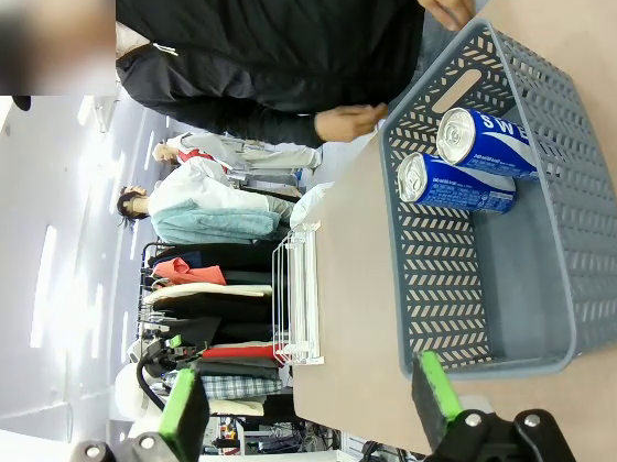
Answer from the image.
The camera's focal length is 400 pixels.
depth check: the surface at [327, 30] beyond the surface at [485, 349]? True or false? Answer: True.
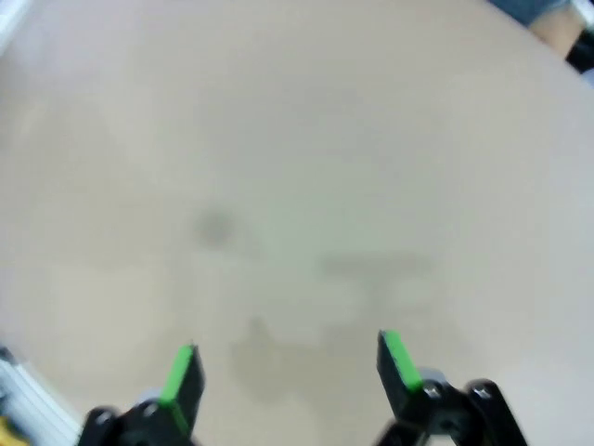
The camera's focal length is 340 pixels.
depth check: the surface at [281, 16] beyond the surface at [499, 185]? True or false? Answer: True.
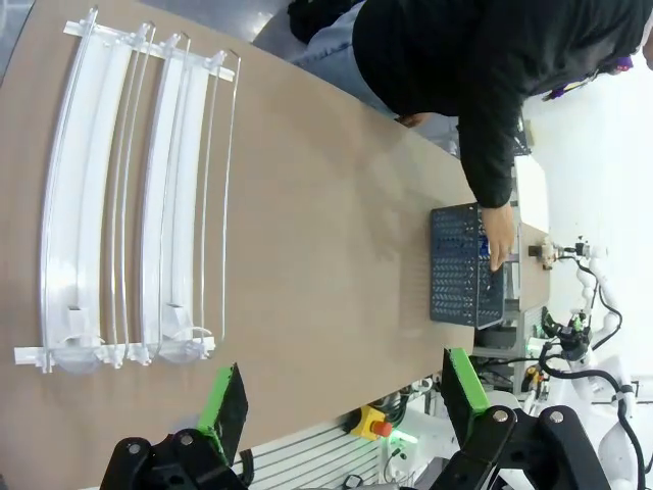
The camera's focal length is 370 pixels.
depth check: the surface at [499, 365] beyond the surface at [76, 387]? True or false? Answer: True.
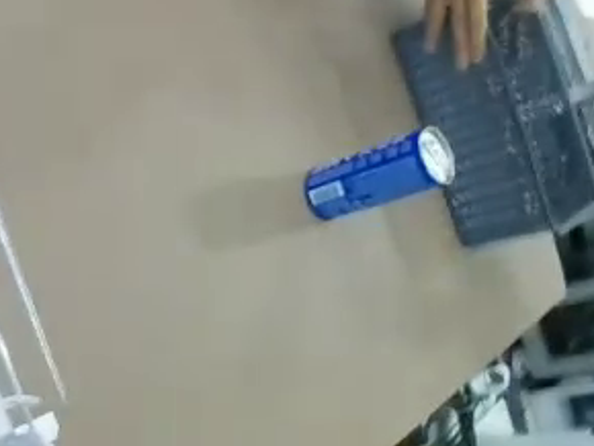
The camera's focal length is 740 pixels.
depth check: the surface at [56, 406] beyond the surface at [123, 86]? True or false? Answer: False.
